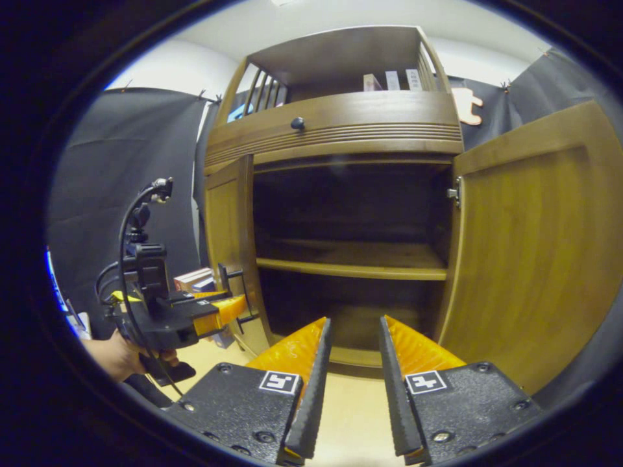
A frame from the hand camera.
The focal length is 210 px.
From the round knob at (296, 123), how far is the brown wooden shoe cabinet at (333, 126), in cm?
1.1cm
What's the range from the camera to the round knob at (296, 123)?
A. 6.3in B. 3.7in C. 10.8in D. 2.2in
D. 2.2in
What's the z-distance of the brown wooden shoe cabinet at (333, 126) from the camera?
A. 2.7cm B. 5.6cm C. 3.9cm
B. 5.6cm
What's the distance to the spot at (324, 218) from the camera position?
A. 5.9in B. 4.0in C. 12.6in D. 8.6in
A. 5.9in
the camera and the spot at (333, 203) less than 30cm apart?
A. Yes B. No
A. Yes
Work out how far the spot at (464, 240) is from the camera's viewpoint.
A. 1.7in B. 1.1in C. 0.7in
A. 1.7in
